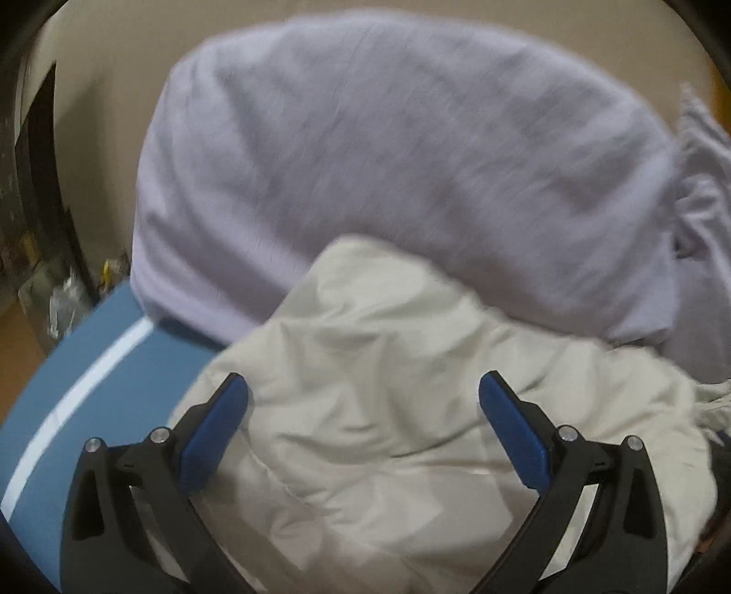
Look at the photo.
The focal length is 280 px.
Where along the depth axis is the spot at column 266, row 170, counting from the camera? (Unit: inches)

Its depth is about 6.5 inches.

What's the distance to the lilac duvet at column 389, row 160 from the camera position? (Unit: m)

It's about 0.150 meters away.

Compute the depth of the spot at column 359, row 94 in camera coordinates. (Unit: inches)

Its depth is about 5.5 inches.

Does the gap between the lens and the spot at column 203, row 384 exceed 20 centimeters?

no

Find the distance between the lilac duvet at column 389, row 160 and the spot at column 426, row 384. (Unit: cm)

12.3 centimeters

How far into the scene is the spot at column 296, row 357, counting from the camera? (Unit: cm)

About 11.4 centimeters from the camera.

